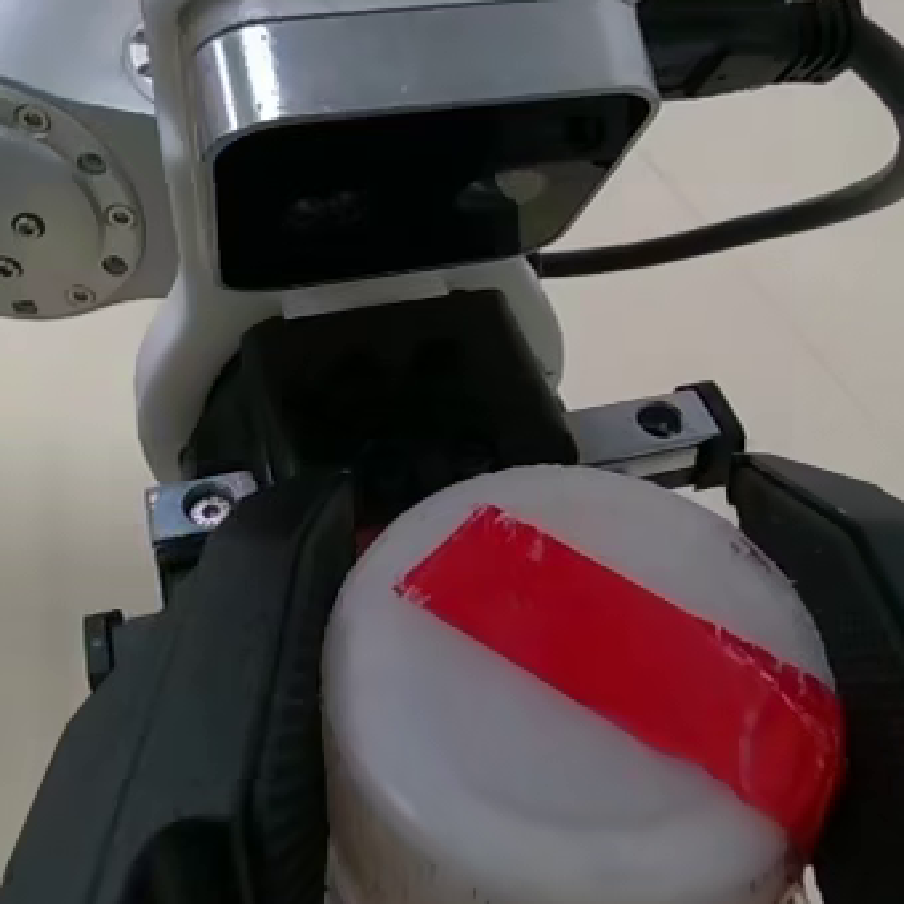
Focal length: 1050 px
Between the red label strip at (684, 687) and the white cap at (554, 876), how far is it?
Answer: 1.6 cm.
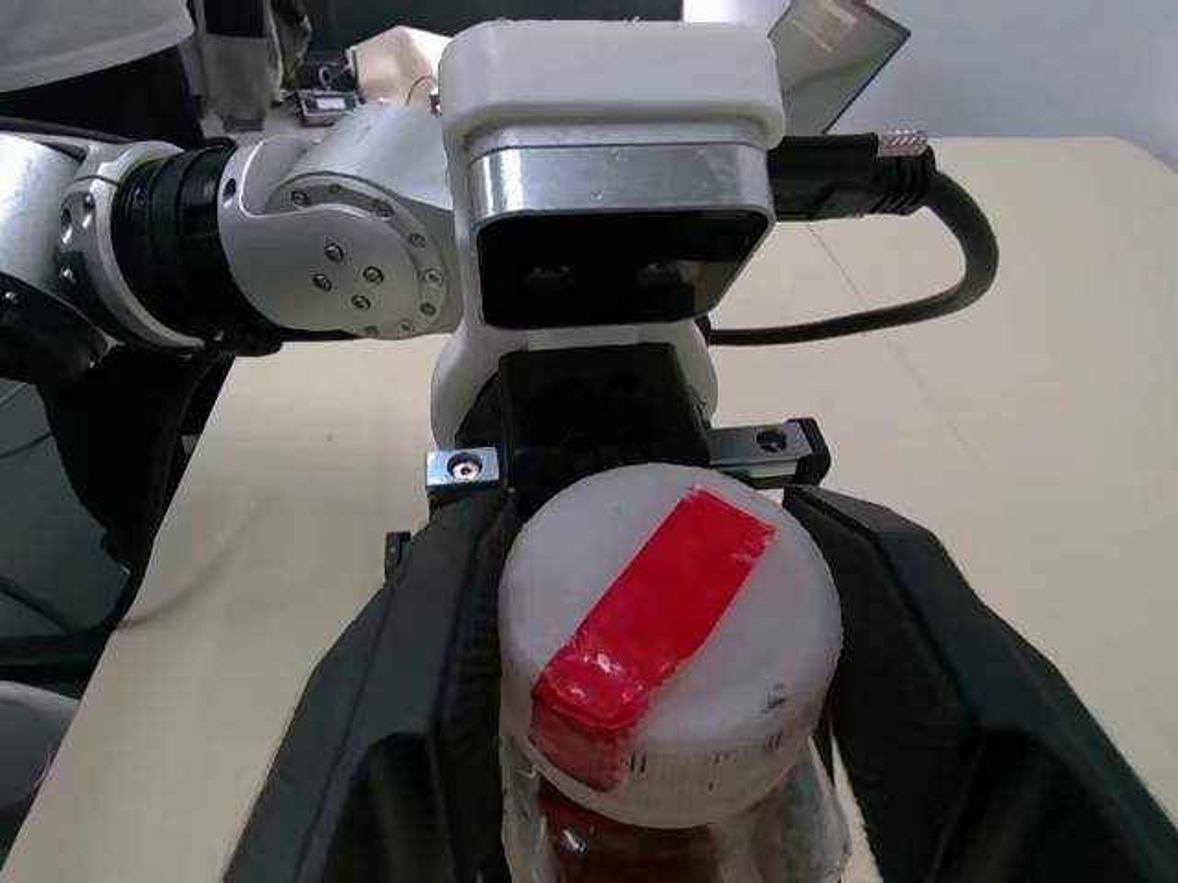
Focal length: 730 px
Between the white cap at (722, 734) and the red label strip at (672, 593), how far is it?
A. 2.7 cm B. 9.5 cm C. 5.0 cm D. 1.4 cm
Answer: D
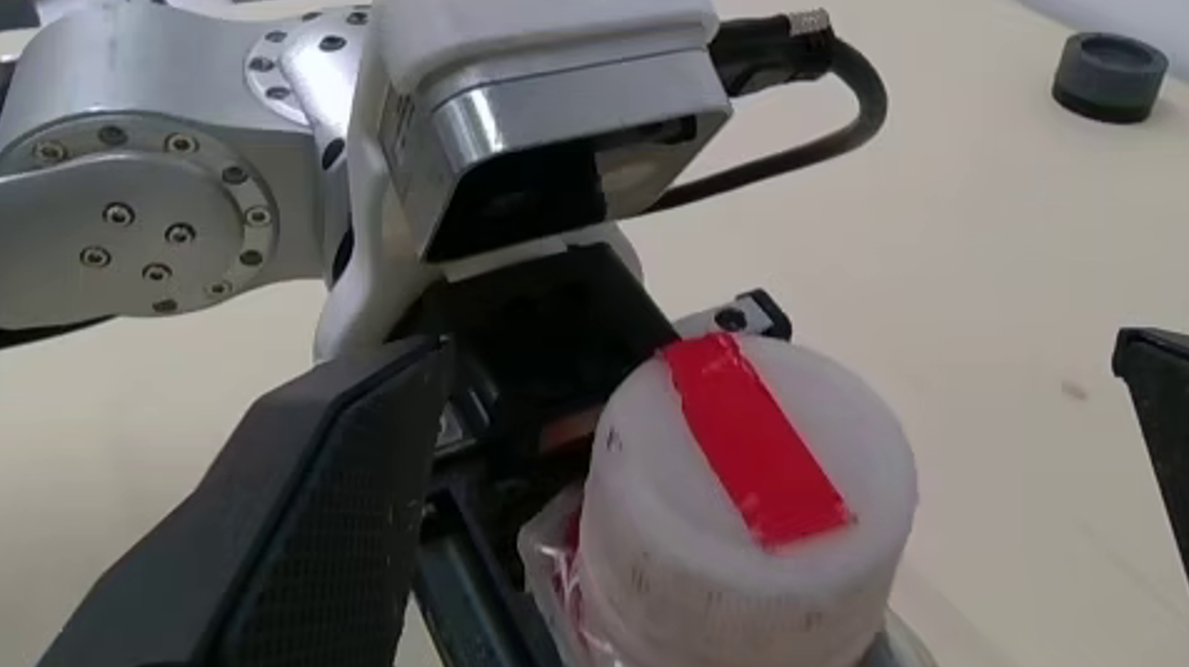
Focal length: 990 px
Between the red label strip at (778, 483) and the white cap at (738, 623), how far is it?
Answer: 1.6 cm.
